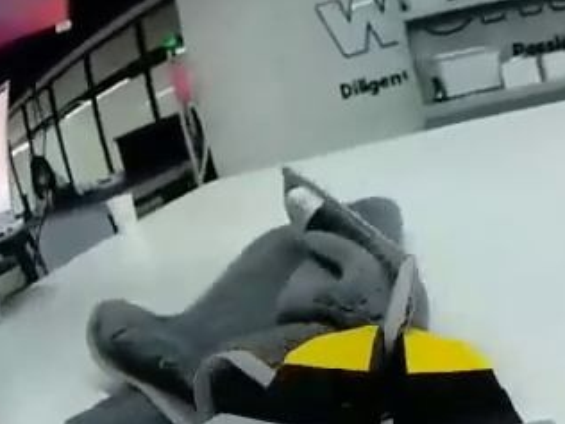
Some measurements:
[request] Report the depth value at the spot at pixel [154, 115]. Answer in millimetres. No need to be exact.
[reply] 3970
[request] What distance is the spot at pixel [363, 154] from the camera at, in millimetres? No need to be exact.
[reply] 929
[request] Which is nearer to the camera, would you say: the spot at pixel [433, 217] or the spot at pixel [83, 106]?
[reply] spot at pixel [433, 217]
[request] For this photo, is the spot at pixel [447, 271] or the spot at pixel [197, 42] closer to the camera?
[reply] spot at pixel [447, 271]
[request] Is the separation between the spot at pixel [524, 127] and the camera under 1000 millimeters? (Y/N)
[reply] Y
